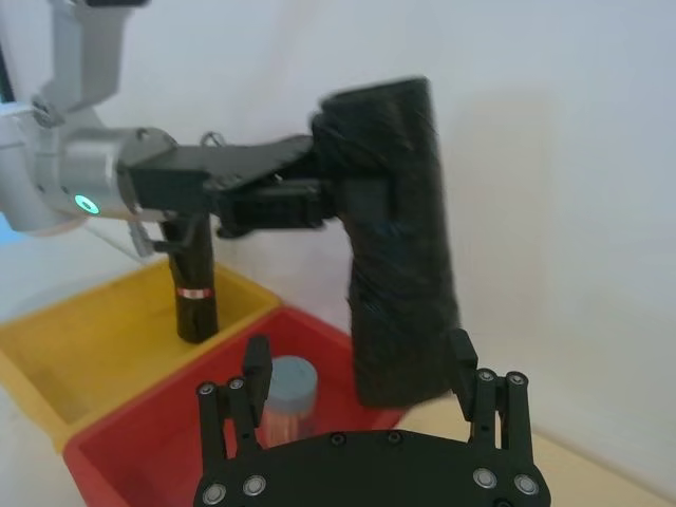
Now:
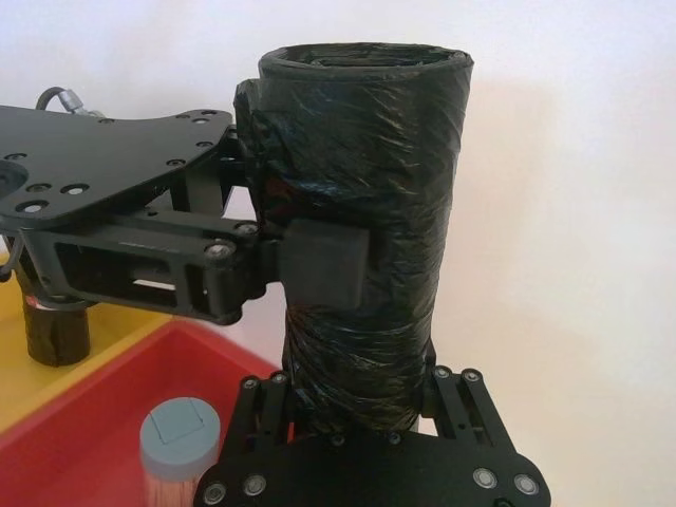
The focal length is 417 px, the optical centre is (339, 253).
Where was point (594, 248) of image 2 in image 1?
[603, 211]
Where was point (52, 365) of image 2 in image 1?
[193, 342]
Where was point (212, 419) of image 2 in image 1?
[311, 370]
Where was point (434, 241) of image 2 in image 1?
[425, 188]
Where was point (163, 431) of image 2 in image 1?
[276, 376]
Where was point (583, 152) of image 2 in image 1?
[581, 136]
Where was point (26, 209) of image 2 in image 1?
[220, 188]
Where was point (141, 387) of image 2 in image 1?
hidden
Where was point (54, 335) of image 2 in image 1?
[195, 317]
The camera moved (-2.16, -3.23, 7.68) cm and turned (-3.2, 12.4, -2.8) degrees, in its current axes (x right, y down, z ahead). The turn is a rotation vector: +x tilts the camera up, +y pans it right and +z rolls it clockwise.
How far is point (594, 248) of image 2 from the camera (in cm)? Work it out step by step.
In image 1: (603, 211)
Lens distortion: small
With the camera's turn undone = (603, 211) rotated by (3.2, -12.4, 2.8) degrees = (493, 202)
Parallax in x = 493 − 594 = -101 px
Pixels from centre = 493 − 339 = 154 px
Depth = (focal length × move right − pixels from centre × move ahead) ÷ parallax = (417 × (-2.16) − 154 × 7.68) ÷ (-101) = (-900.72 − 1182.72) ÷ (-101) = -2083.44 ÷ (-101) = 20.6 cm
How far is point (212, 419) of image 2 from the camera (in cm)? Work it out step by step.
In image 1: (311, 370)
Lens distortion: small
With the camera's turn undone = (311, 370) rotated by (3.2, -12.4, 2.8) degrees = (213, 346)
Parallax in y = 346 − 419 = -73 px
Pixels from centre = 346 − 253 = 93 px
Depth = (focal length × move down − pixels from centre × move ahead) ÷ parallax = (417 × (-3.23) − 93 × 7.68) ÷ (-73) = (-1346.91 − 714.24) ÷ (-73) = -2061.15 ÷ (-73) = 28.2 cm
